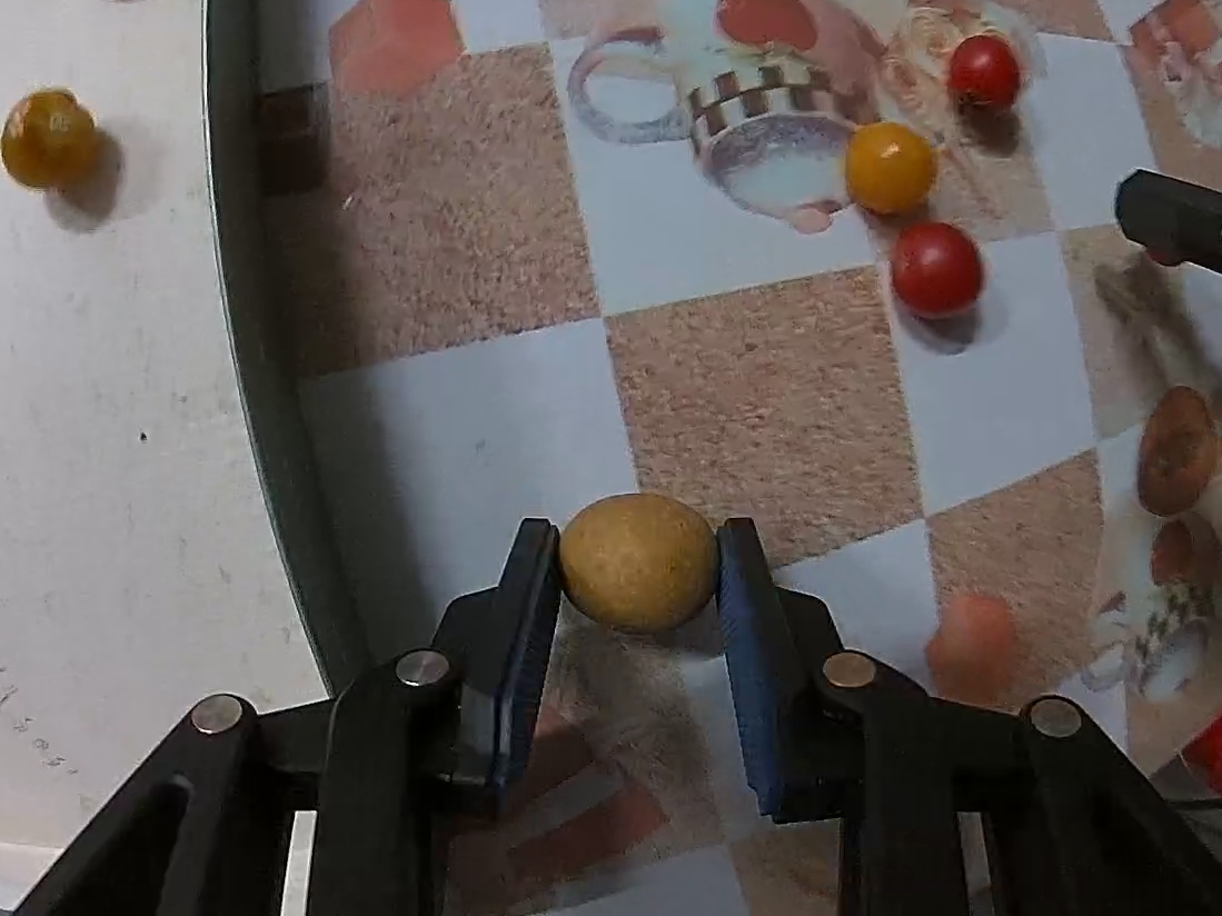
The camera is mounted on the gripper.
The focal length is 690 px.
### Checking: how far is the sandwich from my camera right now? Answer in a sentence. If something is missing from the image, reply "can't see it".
can't see it

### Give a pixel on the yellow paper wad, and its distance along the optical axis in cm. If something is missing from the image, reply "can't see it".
can't see it

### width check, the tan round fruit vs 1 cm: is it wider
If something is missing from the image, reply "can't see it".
Yep

